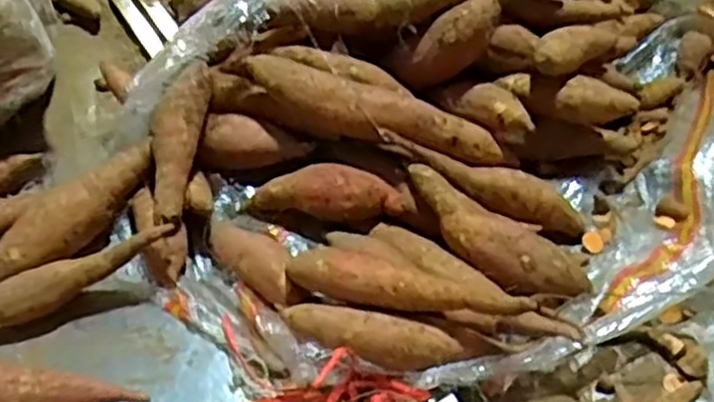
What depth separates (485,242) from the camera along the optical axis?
1.915 feet

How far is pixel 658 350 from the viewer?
57.4 centimetres

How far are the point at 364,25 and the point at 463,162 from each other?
0.151 metres

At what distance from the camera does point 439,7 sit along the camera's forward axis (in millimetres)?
634

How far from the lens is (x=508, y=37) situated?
0.673 m

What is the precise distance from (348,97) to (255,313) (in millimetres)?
190

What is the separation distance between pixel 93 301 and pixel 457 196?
0.318 m

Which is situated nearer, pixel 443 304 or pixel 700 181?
pixel 443 304

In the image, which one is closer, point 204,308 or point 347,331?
point 347,331

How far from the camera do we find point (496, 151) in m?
0.639

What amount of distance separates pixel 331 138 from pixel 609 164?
0.885 feet

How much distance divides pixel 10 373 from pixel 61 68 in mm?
391

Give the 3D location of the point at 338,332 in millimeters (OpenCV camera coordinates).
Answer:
(-13, 92, 529)

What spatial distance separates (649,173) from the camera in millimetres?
681

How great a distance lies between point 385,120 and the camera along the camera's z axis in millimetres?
611

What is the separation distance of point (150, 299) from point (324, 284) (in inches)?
6.29

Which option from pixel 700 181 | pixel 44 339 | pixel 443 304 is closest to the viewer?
pixel 443 304

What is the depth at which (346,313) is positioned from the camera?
53.1cm

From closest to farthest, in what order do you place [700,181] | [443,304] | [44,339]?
[443,304], [44,339], [700,181]

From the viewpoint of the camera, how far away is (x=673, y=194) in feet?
2.158

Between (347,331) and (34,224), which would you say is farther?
(34,224)

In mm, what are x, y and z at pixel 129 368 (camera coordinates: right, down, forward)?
(-171, 126, 567)

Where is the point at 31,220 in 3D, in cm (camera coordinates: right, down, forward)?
(-25.8, 1.5, 59.8)
